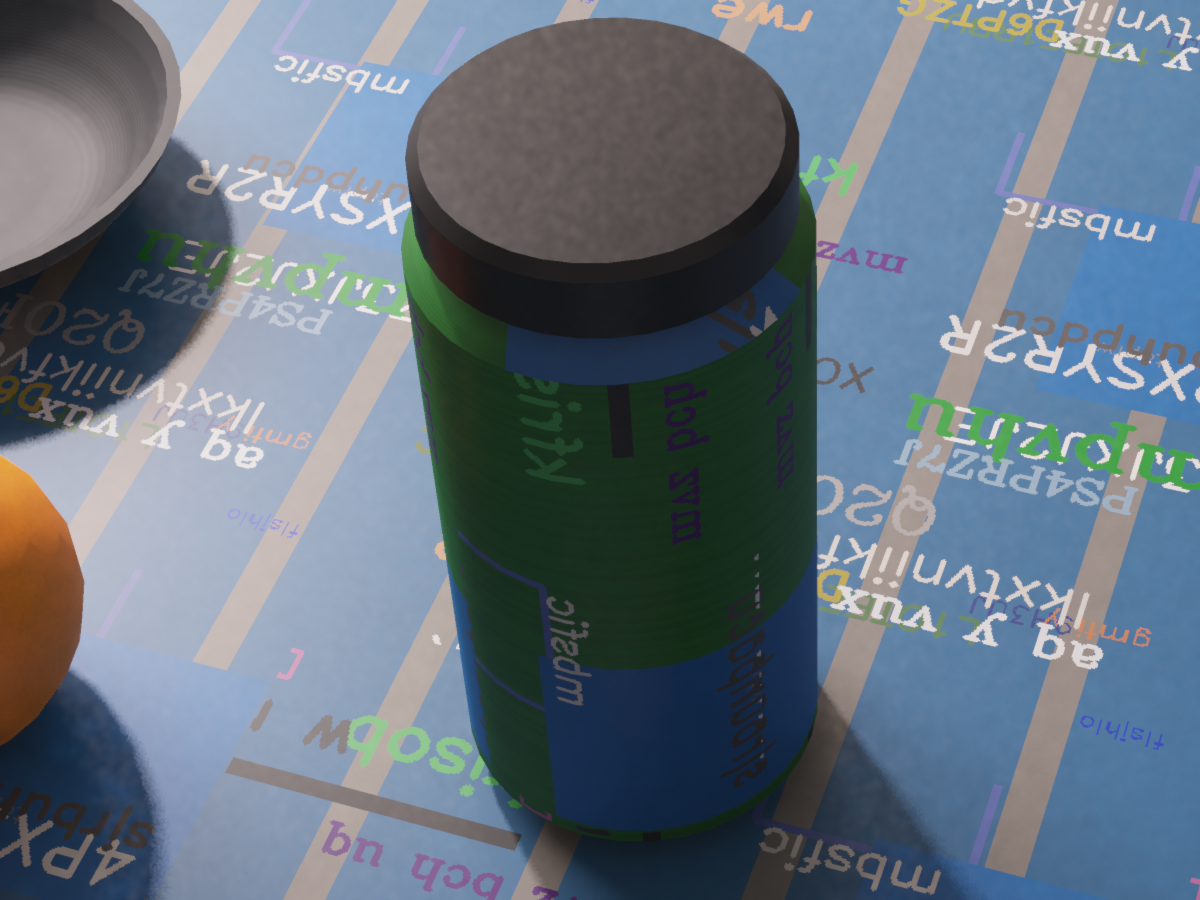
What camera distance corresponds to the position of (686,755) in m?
0.484

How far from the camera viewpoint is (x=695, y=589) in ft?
1.487

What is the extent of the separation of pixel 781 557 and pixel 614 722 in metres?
0.041

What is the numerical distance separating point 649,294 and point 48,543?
15.0cm

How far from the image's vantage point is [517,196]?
415mm

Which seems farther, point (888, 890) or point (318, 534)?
point (318, 534)

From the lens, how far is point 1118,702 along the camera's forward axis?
523mm

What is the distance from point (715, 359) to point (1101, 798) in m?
0.137

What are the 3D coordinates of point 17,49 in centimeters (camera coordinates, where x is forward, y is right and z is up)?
(65.1, -13.1, 9.0)

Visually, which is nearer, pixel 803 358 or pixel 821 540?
pixel 803 358

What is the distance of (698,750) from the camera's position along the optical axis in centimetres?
48.4

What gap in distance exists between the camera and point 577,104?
0.428m

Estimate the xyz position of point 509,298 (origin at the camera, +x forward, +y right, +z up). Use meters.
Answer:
(0.411, -0.013, 0.022)

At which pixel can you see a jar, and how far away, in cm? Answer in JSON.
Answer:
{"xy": [622, 418], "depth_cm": 42.1}

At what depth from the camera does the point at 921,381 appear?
1.900 feet

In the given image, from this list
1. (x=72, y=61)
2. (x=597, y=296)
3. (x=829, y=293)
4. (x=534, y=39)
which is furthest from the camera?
(x=72, y=61)

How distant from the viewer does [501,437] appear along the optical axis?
432mm
